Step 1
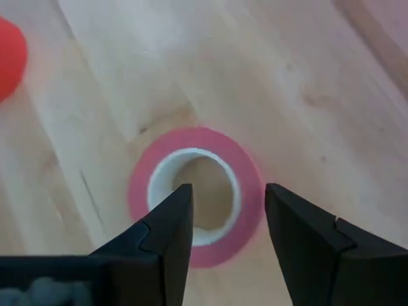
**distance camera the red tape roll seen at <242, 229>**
approx. 11.3 cm

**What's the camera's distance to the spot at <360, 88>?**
approx. 12.5 cm

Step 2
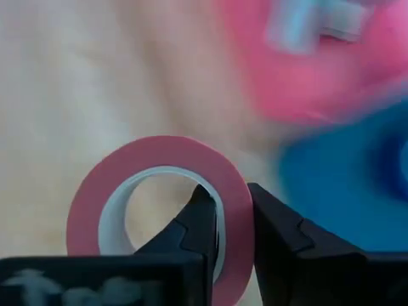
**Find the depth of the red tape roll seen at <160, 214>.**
approx. 18.9 cm

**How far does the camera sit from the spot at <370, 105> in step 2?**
approx. 22.3 cm

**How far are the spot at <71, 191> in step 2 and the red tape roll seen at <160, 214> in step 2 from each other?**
approx. 5.9 cm

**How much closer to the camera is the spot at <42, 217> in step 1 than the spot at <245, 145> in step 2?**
3.1 cm

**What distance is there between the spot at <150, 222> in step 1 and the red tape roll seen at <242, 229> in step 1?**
approx. 5.1 cm

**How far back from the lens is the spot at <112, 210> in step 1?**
approx. 15.8 cm

